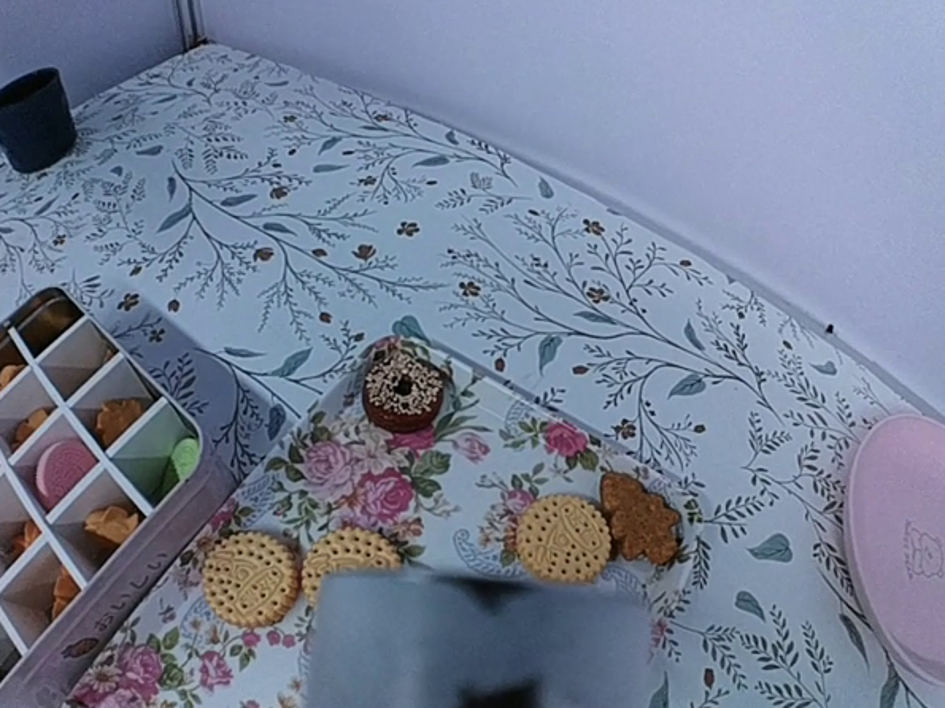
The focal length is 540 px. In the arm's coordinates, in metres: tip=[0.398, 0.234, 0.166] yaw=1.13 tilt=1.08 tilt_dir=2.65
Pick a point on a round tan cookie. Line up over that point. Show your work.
Round tan cookie: pixel (564, 538)
Spot straight below the gripper: (442, 685)
Gap right in the image ≈ 0.058 m
Gap up in the image ≈ 0.069 m
Image right, in the arm's axes = (cos(yaw), sin(yaw)) = (cos(1.13), sin(1.13)) = (0.427, 0.904)
Image up, in the arm's axes = (-sin(yaw), cos(yaw)) = (-0.904, 0.427)
Move = gap right × image right + gap up × image up = 0.058 × (0.427, 0.904) + 0.069 × (-0.904, 0.427) = (-0.038, 0.082) m
Target = tip + move = (0.398, 0.234) + (-0.038, 0.082) = (0.360, 0.316) m
Distance to move = √((-0.038)² + 0.082²) = 0.090 m
Lined up before the move (within 0.02 m)? 0.090 ≥ 0.02, so no
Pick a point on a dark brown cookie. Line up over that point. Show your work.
Dark brown cookie: pixel (642, 521)
Spot straight below the gripper: (442, 685)
Gap right in the image ≈ 0.101 m
Gap up in the image ≈ 0.077 m
Image right, in the arm's axes = (cos(yaw), sin(yaw)) = (cos(1.13), sin(1.13)) = (0.427, 0.904)
Image up, in the arm's axes = (-sin(yaw), cos(yaw)) = (-0.904, 0.427)
Move = gap right × image right + gap up × image up = 0.101 × (0.427, 0.904) + 0.077 × (-0.904, 0.427) = (-0.026, 0.124) m
Target = tip + move = (0.398, 0.234) + (-0.026, 0.124) = (0.372, 0.358) m
Distance to move = √((-0.026)² + 0.124²) = 0.127 m
Lined up before the move (within 0.02 m)? 0.127 ≥ 0.02, so no
